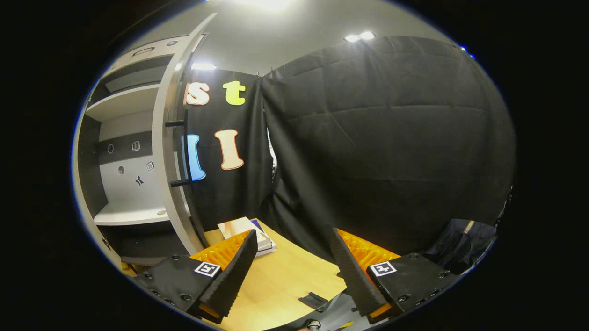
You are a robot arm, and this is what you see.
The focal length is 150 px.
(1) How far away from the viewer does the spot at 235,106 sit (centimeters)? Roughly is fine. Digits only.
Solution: 104
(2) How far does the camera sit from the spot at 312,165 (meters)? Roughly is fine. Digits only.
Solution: 0.91
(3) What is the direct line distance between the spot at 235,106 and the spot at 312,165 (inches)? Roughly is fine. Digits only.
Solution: 32
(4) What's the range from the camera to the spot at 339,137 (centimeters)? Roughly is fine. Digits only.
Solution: 73
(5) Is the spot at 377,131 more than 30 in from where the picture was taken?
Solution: No.
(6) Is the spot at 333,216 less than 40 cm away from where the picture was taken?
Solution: No.
